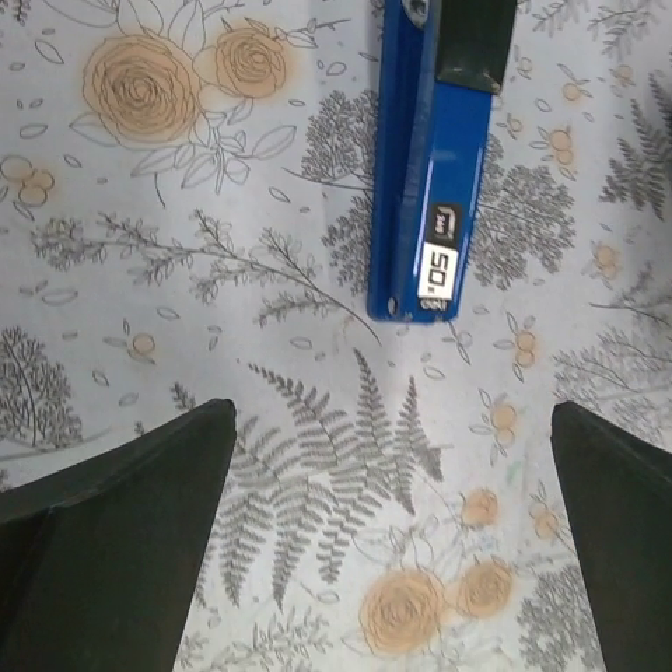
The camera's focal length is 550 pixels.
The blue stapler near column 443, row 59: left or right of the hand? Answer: right
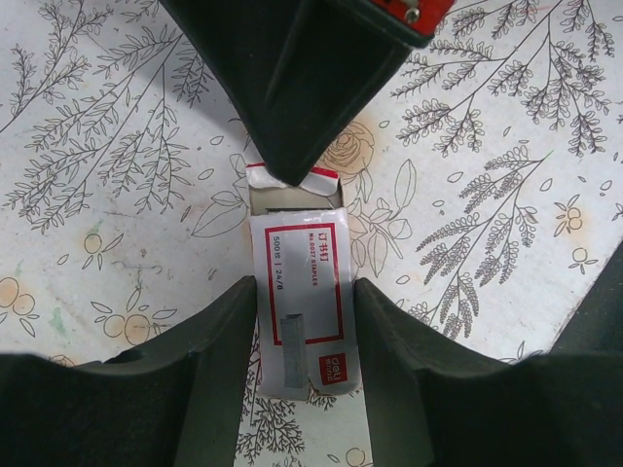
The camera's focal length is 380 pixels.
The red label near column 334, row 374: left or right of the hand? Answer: right
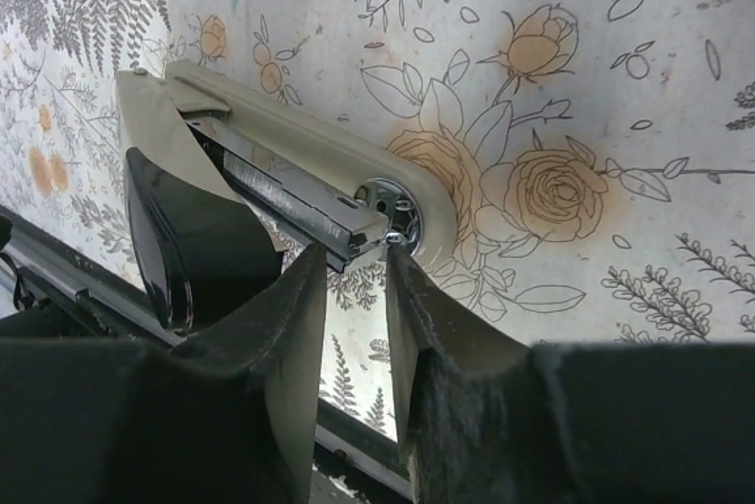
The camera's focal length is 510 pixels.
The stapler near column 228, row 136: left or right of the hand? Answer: left
